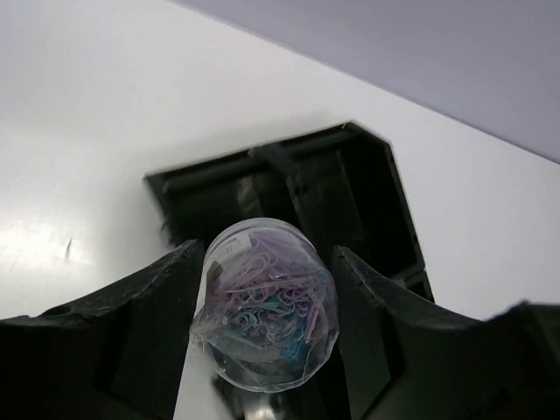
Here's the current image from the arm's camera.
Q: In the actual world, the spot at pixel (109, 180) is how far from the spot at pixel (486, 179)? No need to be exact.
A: 533 millimetres.
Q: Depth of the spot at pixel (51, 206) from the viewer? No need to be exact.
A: 295 millimetres.
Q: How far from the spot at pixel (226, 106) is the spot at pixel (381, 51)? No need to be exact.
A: 187 millimetres.
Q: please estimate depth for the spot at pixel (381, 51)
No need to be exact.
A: 388 millimetres.
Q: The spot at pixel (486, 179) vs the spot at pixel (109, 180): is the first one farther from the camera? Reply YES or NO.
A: YES.
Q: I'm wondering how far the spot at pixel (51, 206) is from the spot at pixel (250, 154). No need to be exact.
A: 182 millimetres.
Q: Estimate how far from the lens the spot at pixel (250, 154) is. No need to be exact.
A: 336 millimetres.
